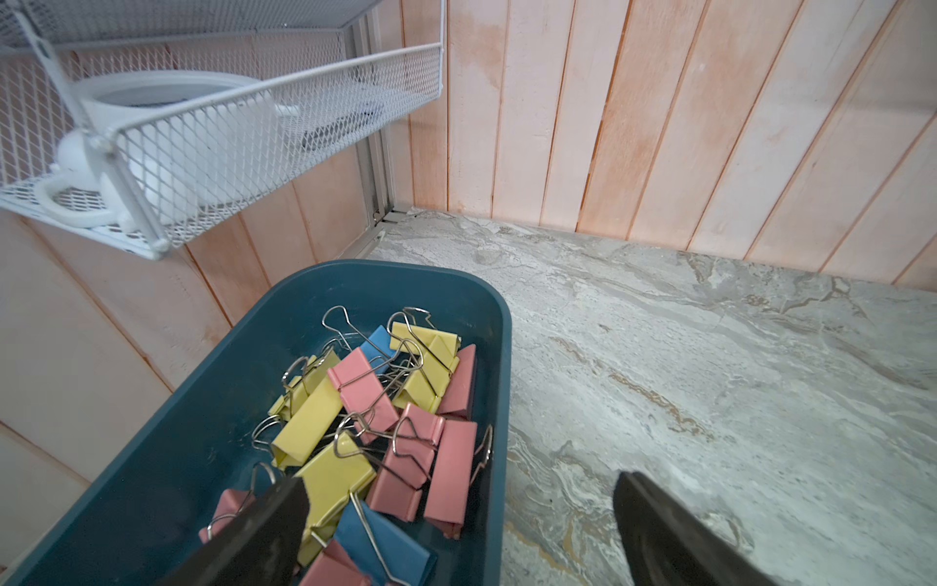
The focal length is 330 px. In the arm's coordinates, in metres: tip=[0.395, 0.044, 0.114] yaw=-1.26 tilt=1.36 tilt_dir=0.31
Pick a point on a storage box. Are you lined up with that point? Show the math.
Storage box: pixel (152, 482)
Where the gripper would land if lowered vertically: below the image
Gap right in the image ≈ -0.145 m
Gap up in the image ≈ 0.027 m
Image right, in the arm's axes = (cos(yaw), sin(yaw)) = (cos(-1.26), sin(-1.26)) = (0.306, -0.952)
Image up, in the arm's axes = (-sin(yaw), cos(yaw)) = (0.952, 0.306)
Move = gap right × image right + gap up × image up = -0.145 × (0.306, -0.952) + 0.027 × (0.952, 0.306) = (-0.019, 0.146) m
Target = tip + move = (0.395, 0.044) + (-0.019, 0.146) = (0.376, 0.190) m
Distance to move = √((-0.019)² + 0.146²) = 0.147 m
Lined up (within 0.02 m)? 0.147 ≥ 0.02, so no
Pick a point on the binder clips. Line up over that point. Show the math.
Binder clips: pixel (354, 391)
Where the gripper would land if lowered vertically: below the image
Gap right in the image ≈ -0.067 m
Gap up in the image ≈ 0.086 m
Image right, in the arm's axes = (cos(yaw), sin(yaw)) = (cos(-1.26), sin(-1.26)) = (0.306, -0.952)
Image up, in the arm's axes = (-sin(yaw), cos(yaw)) = (0.952, 0.306)
Move = gap right × image right + gap up × image up = -0.067 × (0.306, -0.952) + 0.086 × (0.952, 0.306) = (0.061, 0.090) m
Target = tip + move = (0.395, 0.044) + (0.061, 0.090) = (0.456, 0.134) m
Distance to move = √(0.061² + 0.090²) = 0.109 m
Lined up to begin with (within 0.02 m)? 0.109 ≥ 0.02, so no
